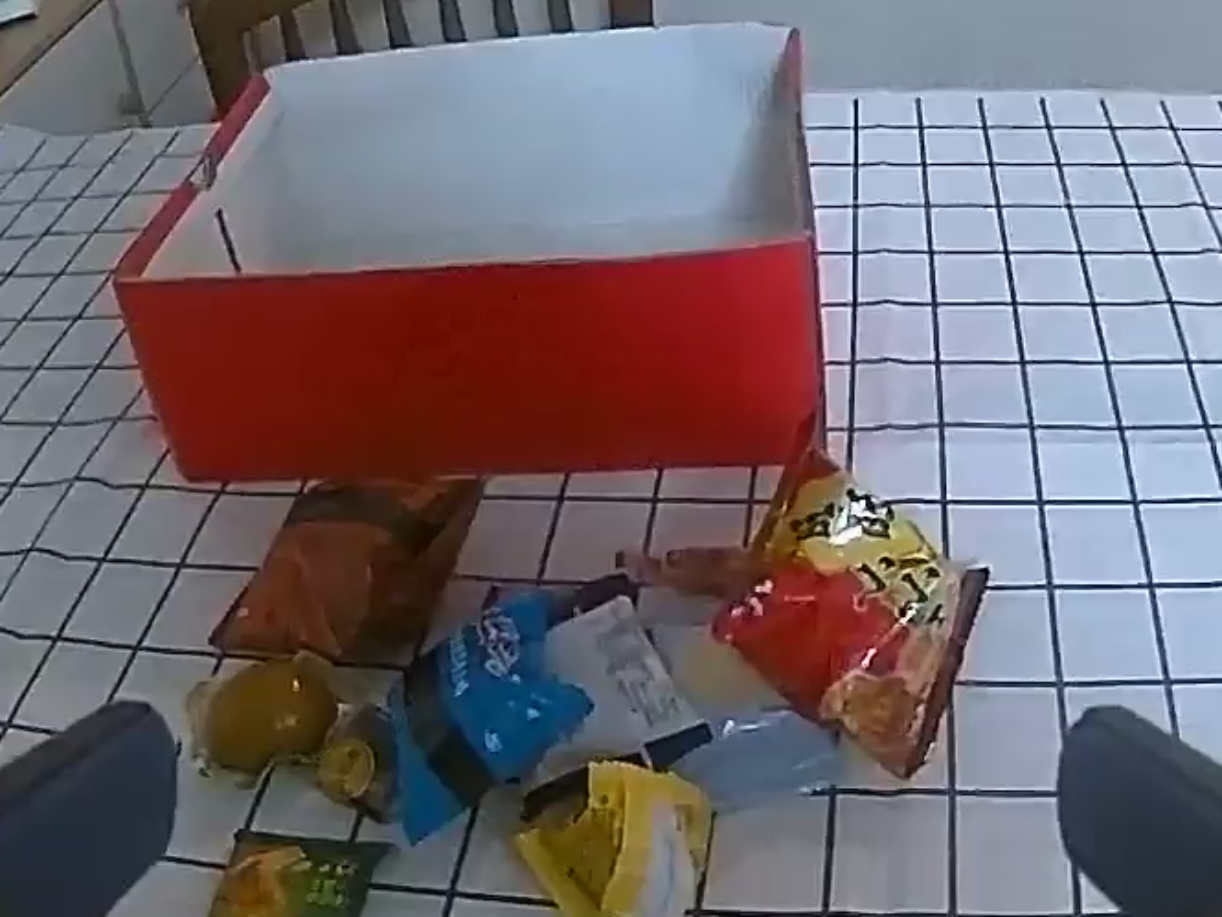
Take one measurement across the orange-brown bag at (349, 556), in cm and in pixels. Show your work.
Real span ≈ 6.4 cm
Edges: (340, 664), (356, 486)
Span in the image = √((356 - 340)² + (664 - 486)²) = 179 px
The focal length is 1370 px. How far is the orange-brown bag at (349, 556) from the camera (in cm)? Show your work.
Distance = focal length × real span / span in the image = 1370 × 6.4 / 179 = 49.0 cm
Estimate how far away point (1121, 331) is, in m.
0.603
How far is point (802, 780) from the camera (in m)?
0.420
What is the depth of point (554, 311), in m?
0.506
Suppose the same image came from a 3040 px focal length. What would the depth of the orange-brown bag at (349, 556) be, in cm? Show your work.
Distance = focal length × real span / span in the image = 3040 × 6.4 / 179 = 108.7 cm
